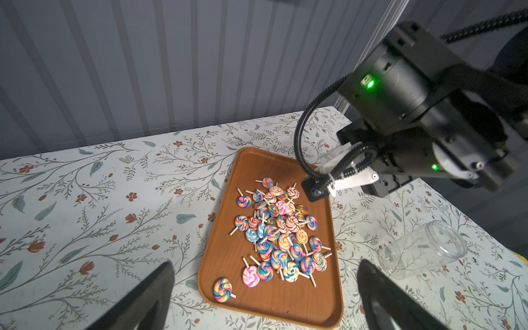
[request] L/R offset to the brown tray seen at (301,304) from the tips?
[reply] 0.056 m right
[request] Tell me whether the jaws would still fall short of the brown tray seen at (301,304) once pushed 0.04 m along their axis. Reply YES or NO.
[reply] YES
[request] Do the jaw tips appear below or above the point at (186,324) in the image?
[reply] above
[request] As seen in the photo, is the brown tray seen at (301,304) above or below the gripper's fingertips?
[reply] below
